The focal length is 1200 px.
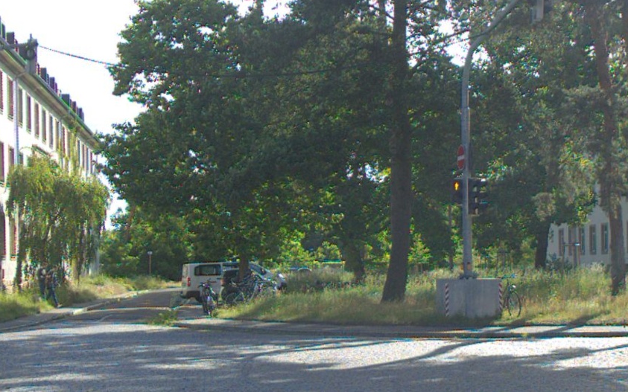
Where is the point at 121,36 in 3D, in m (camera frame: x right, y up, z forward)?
(-8.34, 6.59, 52.52)

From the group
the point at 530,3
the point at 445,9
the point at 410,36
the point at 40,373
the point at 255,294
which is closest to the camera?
the point at 40,373

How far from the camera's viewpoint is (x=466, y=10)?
33.2 meters

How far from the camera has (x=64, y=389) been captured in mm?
15322

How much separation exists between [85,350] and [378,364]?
6673 millimetres

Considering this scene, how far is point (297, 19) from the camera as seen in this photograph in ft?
115

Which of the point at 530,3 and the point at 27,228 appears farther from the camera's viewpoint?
the point at 27,228

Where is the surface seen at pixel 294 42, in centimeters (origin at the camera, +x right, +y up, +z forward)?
(-54, 403, 3351)

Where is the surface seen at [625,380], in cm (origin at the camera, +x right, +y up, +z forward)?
(410, -231, 1577)

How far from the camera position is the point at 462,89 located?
3239 centimetres

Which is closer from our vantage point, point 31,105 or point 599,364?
point 599,364

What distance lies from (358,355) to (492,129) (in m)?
13.6

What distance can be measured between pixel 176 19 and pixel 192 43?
365 centimetres

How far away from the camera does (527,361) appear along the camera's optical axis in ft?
60.5

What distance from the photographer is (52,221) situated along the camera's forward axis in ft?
195

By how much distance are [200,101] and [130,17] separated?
18.8ft

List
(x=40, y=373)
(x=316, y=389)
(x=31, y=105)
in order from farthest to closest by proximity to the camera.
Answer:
(x=31, y=105) > (x=40, y=373) > (x=316, y=389)

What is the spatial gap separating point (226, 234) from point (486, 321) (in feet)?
71.6

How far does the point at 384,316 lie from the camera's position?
30852 millimetres

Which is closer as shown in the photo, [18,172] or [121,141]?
[121,141]

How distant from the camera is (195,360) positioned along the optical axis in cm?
1953

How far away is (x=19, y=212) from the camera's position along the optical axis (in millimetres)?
58468

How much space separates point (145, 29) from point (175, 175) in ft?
21.5
